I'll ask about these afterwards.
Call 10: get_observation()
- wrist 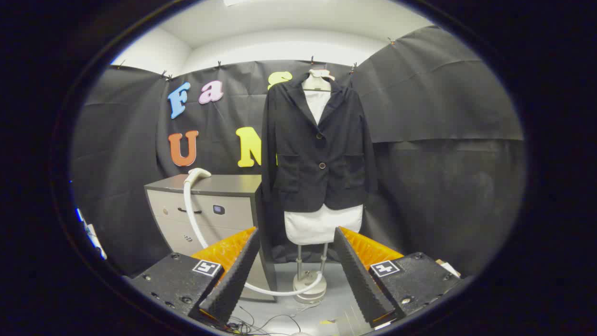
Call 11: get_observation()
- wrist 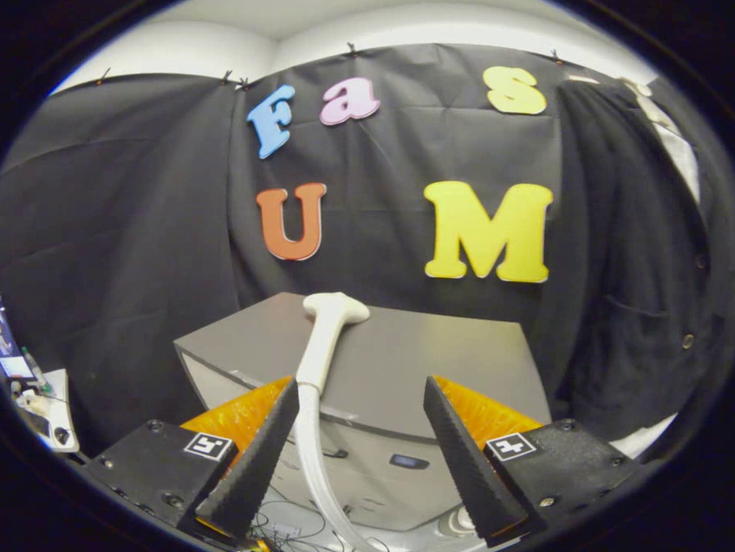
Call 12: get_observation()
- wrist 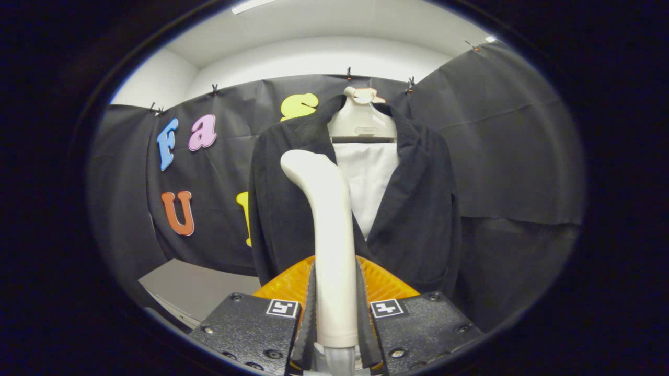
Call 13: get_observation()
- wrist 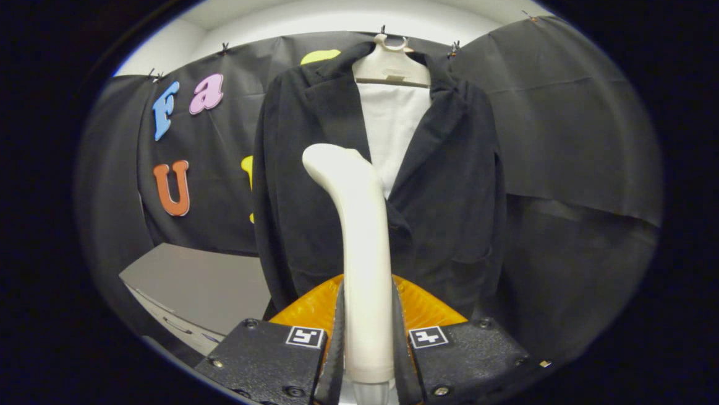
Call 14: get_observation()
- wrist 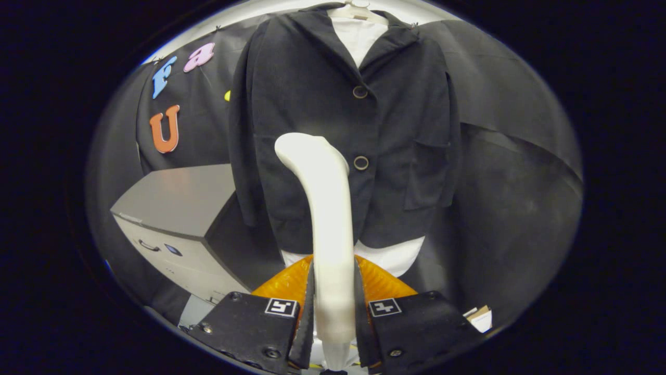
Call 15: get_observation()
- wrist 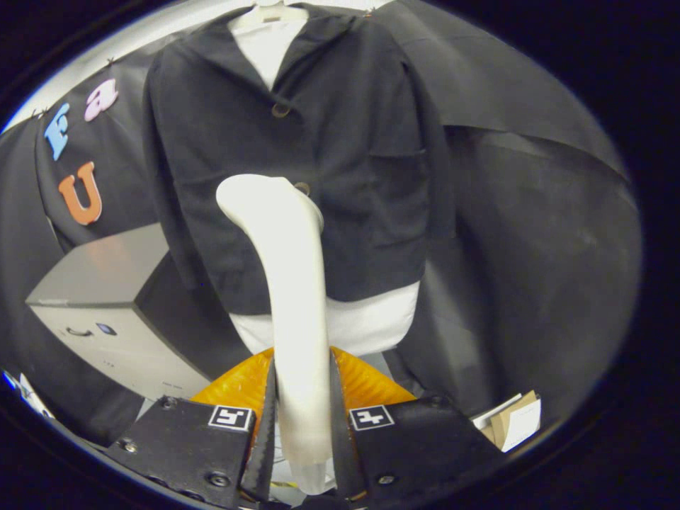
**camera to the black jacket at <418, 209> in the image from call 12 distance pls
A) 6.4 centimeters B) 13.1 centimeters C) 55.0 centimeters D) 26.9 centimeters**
D

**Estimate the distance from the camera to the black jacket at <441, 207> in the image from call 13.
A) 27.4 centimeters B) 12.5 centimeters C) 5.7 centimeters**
A

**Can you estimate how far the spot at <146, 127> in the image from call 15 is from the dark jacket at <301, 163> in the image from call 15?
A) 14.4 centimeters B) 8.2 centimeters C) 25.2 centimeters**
C

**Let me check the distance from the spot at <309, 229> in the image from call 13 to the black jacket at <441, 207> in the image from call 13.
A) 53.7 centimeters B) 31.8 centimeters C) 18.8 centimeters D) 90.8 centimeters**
C

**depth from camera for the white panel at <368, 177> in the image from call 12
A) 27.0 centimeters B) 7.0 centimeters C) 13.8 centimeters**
A

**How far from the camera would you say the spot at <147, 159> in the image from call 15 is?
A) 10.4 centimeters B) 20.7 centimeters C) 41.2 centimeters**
B

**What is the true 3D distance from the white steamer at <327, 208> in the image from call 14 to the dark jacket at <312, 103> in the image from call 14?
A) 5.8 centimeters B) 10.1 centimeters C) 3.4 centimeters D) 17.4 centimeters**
D

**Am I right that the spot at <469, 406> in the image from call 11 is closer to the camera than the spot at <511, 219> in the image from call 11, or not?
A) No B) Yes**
B

